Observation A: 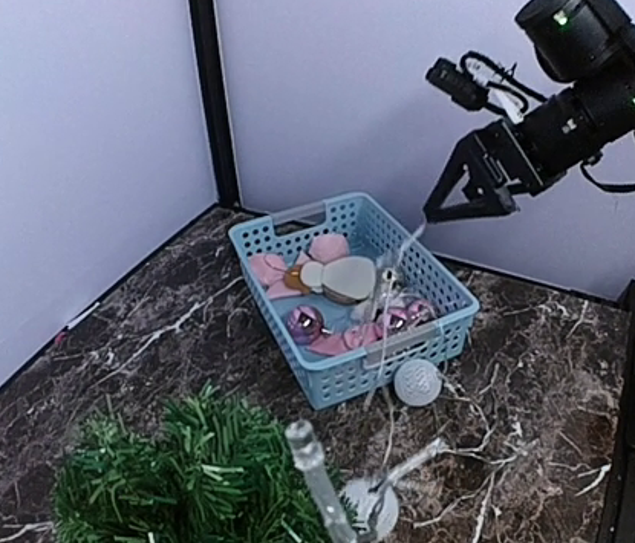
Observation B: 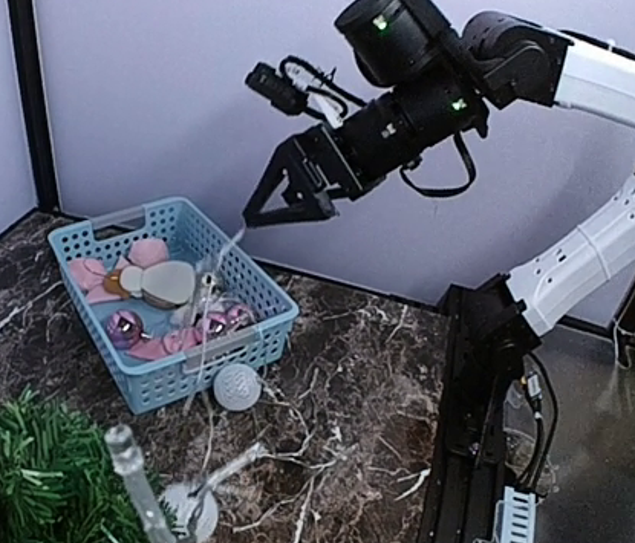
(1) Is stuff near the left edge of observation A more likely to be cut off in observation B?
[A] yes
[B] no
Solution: [A] yes
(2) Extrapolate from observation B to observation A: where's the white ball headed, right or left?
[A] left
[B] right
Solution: [B] right
